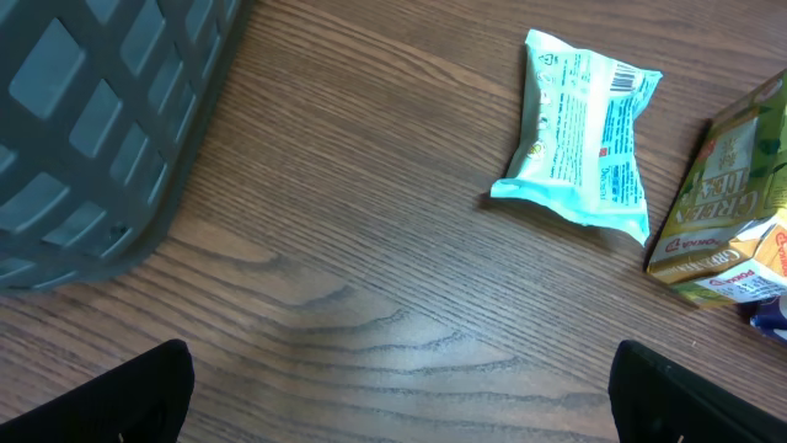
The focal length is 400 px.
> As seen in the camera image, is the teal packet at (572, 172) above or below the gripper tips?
The teal packet at (572, 172) appears above the gripper tips in the camera image.
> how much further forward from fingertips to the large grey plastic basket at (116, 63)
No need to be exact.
In the pointing direction, the distance still to close between the jaws and the large grey plastic basket at (116, 63) is 6 centimetres.
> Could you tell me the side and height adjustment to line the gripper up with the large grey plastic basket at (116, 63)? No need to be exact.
The in-plane displacement between the gripper axis and the large grey plastic basket at (116, 63) amounts to 9 centimetres left and 6 centimetres up.
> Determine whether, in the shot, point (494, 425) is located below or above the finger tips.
In the shot, point (494, 425) is below the finger tips.
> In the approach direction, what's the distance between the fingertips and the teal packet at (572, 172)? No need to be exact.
Depth-wise, along the approach, the teal packet at (572, 172) lies in front of the fingers by 13 centimetres.
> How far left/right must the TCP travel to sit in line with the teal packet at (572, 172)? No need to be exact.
The off-center distance of the teal packet at (572, 172) from the gripper centerline is 9 centimetres right.
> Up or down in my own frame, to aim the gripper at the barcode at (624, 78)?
In the gripper frame, the vertical direction toward the barcode at (624, 78) is up.
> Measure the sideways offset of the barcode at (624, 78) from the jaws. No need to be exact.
I need to move sideways to line up with the barcode at (624, 78), and the move is 14 centimetres right.
